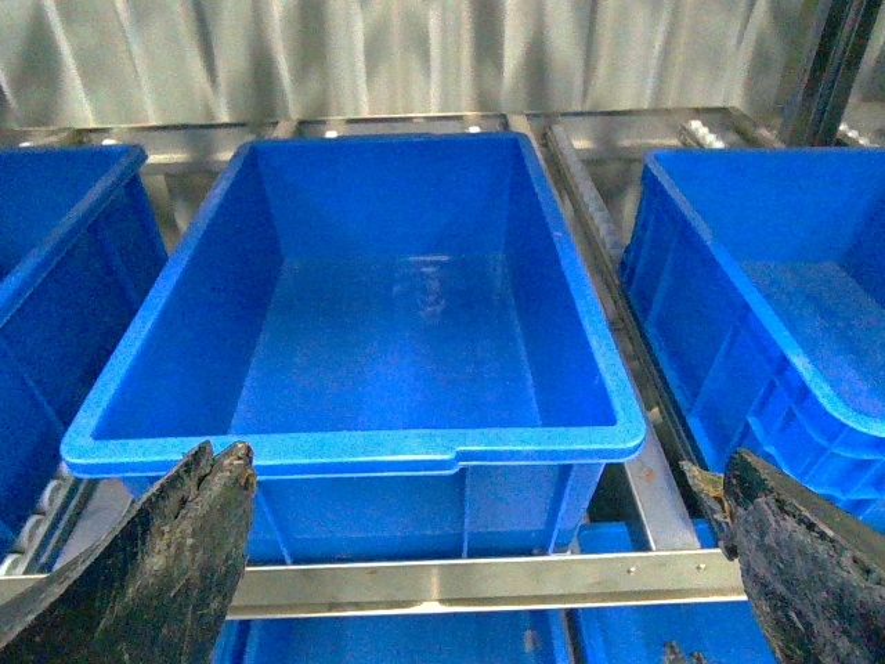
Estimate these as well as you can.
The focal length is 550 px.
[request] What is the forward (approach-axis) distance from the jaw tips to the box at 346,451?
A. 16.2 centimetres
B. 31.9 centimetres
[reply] A
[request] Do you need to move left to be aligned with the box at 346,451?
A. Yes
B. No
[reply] A
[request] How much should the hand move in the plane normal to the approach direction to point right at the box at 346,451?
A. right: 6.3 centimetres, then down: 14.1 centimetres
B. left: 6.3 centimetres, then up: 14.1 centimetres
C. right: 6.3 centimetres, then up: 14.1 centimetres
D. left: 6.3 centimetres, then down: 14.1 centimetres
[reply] D
